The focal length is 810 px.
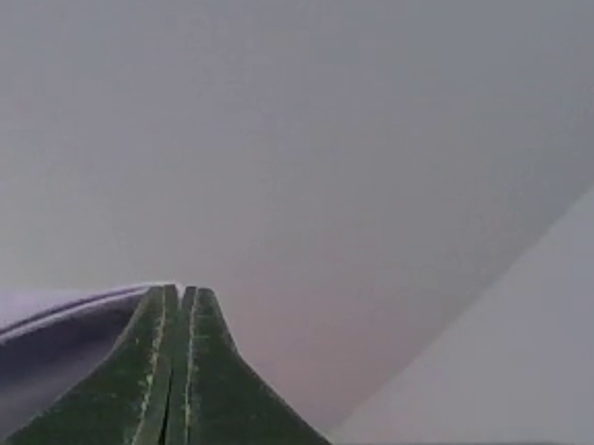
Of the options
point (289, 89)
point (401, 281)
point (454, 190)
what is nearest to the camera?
point (289, 89)

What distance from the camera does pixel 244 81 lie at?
0.59 meters

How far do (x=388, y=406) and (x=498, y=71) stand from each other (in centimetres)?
33.3

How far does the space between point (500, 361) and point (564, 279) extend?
0.266 feet

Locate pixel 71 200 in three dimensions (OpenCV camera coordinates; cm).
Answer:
(-19.2, -1.8, 67.2)

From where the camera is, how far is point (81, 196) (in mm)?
668

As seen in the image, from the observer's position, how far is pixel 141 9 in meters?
0.56

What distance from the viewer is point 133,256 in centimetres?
70.5

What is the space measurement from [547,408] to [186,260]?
311 mm

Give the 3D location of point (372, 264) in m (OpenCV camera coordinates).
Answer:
(0.062, 0.035, 0.691)

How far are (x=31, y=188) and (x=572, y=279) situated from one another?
0.43 metres

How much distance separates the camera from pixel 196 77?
23.43 inches

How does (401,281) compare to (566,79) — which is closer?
(566,79)

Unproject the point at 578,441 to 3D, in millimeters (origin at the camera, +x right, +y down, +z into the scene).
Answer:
(180, 141, 545)

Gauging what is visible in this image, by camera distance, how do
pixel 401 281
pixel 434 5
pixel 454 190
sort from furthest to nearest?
1. pixel 401 281
2. pixel 454 190
3. pixel 434 5

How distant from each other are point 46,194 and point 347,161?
254 mm

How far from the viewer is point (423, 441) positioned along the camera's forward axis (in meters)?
0.69

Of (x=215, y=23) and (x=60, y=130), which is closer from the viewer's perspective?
(x=215, y=23)

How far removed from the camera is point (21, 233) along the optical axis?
69.9 centimetres

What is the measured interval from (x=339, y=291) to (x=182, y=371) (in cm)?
61.4

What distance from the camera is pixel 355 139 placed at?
0.62 meters

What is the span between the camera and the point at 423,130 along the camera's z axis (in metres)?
0.61

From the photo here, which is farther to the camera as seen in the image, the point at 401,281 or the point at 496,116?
the point at 401,281
